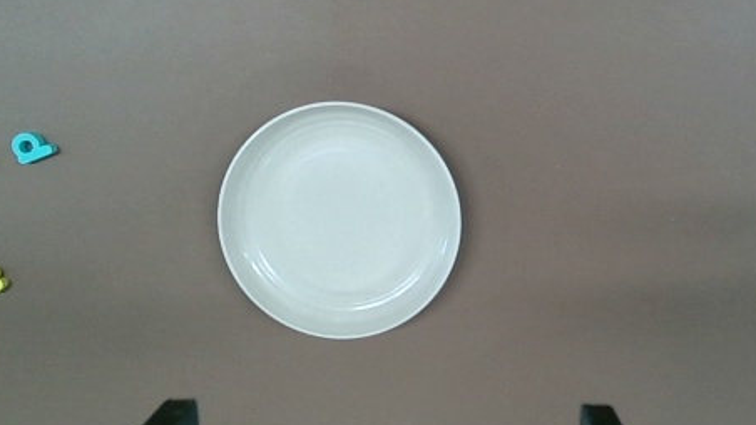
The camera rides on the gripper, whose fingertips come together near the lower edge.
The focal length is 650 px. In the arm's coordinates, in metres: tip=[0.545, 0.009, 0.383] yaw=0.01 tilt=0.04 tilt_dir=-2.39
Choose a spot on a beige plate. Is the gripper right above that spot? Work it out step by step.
Beige plate: at (340, 221)
Going straight down, the gripper lands at: (434, 190)
Error right in the picture: about -0.080 m
Error up in the picture: about -0.028 m
Picture right, in the arm's axes = (cos(yaw), sin(yaw)) = (cos(0.01), sin(0.01)) = (1.000, 0.010)
Picture up, in the arm's axes = (-sin(yaw), cos(yaw)) = (-0.010, 1.000)
Move = error right * picture right + error up * picture up = -0.080 * (1.000, 0.010) + (-0.028) * (-0.010, 1.000) = (-0.080, -0.029) m
Goal = tip + move = (0.545, 0.009) + (-0.080, -0.029) = (0.465, -0.020) m
Length of the move = sqrt((-0.080)^2 + (-0.029)^2) = 0.085 m
Lined up (within 0.02 m)? 0.085 >= 0.02, so no
